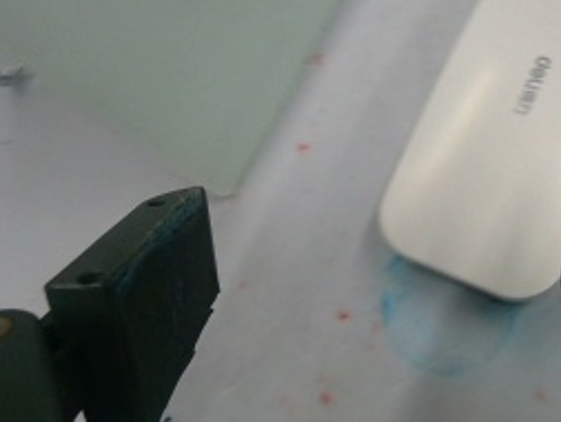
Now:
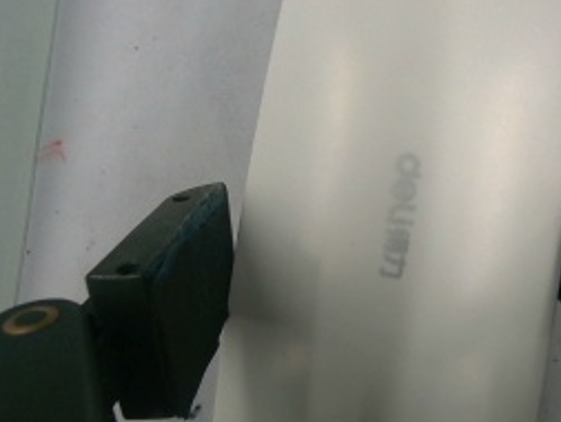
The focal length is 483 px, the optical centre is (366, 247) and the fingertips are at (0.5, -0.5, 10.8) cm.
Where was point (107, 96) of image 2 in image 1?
[357, 37]
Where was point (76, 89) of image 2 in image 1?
[340, 31]
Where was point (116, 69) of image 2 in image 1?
[367, 25]
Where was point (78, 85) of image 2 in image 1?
[342, 29]
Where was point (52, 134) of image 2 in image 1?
[318, 51]
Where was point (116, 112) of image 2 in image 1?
[360, 46]
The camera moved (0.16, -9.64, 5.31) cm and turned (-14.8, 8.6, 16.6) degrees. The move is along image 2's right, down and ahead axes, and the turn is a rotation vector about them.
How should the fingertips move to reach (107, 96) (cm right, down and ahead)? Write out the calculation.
In image 1: (357, 37)
Lens distortion: small
With the camera's turn undone = (357, 37) rotated by (14.8, -8.6, -16.6) degrees = (184, -115)
Shift in y = -115 − 96 = -211 px
Pixels from centre = -115 − 247 = -362 px
Depth = (focal length × move down − pixels from centre × move ahead) ÷ shift = (483 × (-9.64) − (-362) × 5.31) ÷ (-211) = (-4656.12 − (-1922.22)) ÷ (-211) = -2733.9 ÷ (-211) = 13.0 cm
Right of the camera = (x − centre x) × depth ÷ focal length = (107 − 366) × 13.0 ÷ 483 = -7.0 cm
Down from the camera = (y − centre y) × depth ÷ focal length = (96 − 247) × 13.0 ÷ 483 = -4.1 cm
From the fingertips = (right, down, depth) − fingertips = (-7.0, -4.1, 13.0) − (0.5, -0.5, 10.8) = (-7.5, -3.6, 2.2) cm
Between the fingers? no
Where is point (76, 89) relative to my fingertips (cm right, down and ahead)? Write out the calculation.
In image 1: (340, 31)
Lens distortion: small
With the camera's turn undone = (340, 31) rotated by (14.8, -8.6, -16.6) degrees = (161, -119)
Shift in y = -119 − 89 = -208 px
Pixels from centre = -119 − 247 = -366 px
Depth = (focal length × move down − pixels from centre × move ahead) ÷ shift = (483 × (-9.64) − (-366) × 5.31) ÷ (-208) = (-4656.12 − (-1943.46)) ÷ (-208) = -2712.66 ÷ (-208) = 13.0 cm
Right of the camera = (x − centre x) × depth ÷ focal length = (76 − 366) × 13.0 ÷ 483 = -7.8 cm
Down from the camera = (y − centre y) × depth ÷ focal length = (89 − 247) × 13.0 ÷ 483 = -4.3 cm
From the fingertips = (right, down, depth) − fingertips = (-7.8, -4.3, 13.0) − (0.5, -0.5, 10.8) = (-8.3, -3.8, 2.2) cm
Between the fingers? no
